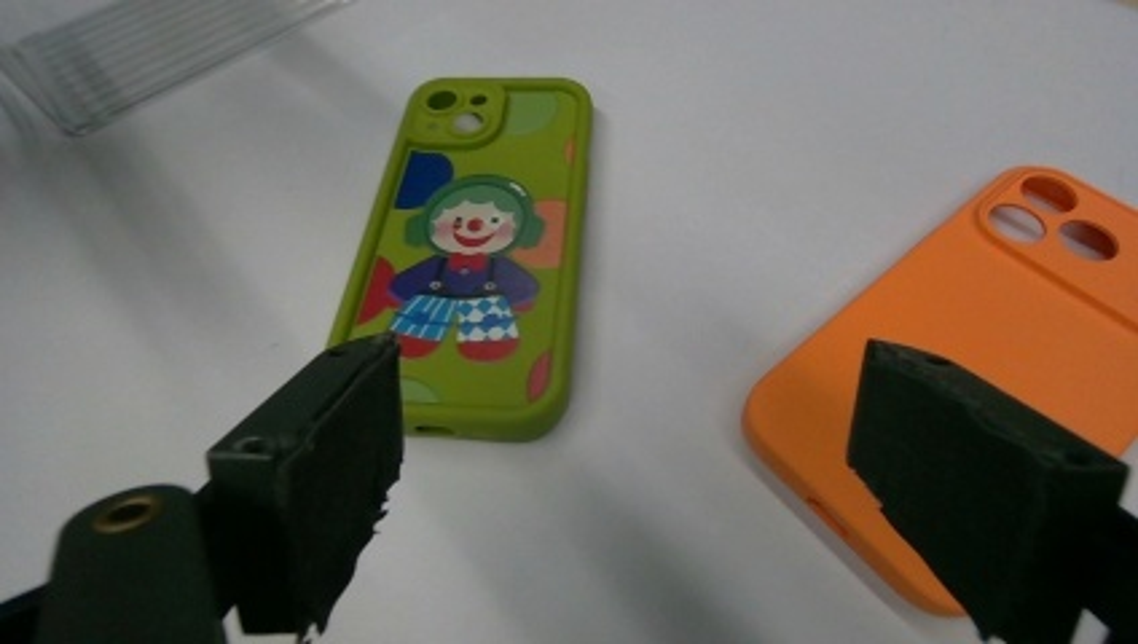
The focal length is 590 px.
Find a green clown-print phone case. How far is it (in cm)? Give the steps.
Position in the image: (468, 258)
Opposite edges: (359, 246), (579, 263)
Apparent size = sqrt((579 - 359)^2 + (263 - 246)^2) = 221 px
True size ≈ 7.5 cm
Distance = focal length * true size / apparent size = 590 * 7.5 / 221 = 20.0 cm
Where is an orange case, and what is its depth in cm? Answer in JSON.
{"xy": [1010, 296], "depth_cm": 17.6}
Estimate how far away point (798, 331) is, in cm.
18.5
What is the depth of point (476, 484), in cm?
16.6
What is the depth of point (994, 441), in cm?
6.9
